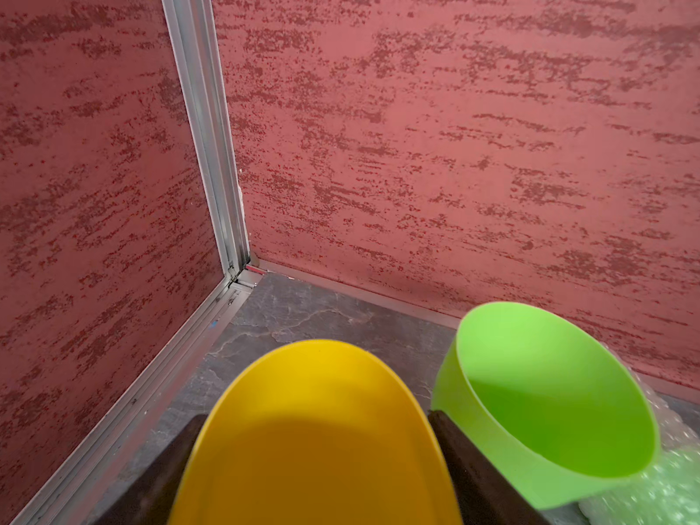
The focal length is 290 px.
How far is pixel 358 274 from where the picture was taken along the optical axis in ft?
1.39

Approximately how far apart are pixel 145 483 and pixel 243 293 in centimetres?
35.7

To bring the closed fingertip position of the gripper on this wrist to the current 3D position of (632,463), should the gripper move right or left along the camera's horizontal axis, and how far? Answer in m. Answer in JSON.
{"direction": "right", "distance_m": 0.124}

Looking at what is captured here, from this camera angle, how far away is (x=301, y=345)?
0.314 feet

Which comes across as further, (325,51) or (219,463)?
(325,51)

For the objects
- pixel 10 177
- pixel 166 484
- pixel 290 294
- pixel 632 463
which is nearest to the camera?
pixel 166 484

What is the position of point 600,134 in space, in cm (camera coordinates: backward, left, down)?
(-25.5, -19.6, -9.5)

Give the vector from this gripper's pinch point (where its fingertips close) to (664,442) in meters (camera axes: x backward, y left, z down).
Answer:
(-0.117, -0.209, 0.058)

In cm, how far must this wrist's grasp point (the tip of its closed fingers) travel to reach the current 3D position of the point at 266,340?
25.8

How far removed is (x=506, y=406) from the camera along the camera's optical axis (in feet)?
0.67

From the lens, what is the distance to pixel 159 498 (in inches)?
2.40

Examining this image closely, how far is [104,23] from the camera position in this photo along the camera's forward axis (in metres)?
0.21

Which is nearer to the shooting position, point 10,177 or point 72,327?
point 10,177

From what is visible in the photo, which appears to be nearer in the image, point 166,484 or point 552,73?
point 166,484

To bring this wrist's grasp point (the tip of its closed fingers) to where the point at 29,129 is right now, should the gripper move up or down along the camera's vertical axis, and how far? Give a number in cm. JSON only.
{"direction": "up", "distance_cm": 13.8}

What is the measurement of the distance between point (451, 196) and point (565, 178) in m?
0.09

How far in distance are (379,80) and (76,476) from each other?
0.43 metres

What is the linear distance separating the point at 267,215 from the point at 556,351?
0.35 m

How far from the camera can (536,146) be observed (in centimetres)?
27.2

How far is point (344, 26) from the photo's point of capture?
258 mm

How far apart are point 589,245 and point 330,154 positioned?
0.27m

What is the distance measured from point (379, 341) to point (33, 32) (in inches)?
15.04

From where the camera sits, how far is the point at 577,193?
0.935 feet

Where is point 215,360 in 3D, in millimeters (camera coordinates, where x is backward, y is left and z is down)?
(-309, 149, 100)

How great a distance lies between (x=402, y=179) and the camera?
324mm

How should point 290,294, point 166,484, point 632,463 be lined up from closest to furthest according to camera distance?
point 166,484, point 632,463, point 290,294

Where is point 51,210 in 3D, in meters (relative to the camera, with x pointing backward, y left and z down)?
(-0.206, 0.234, -0.038)
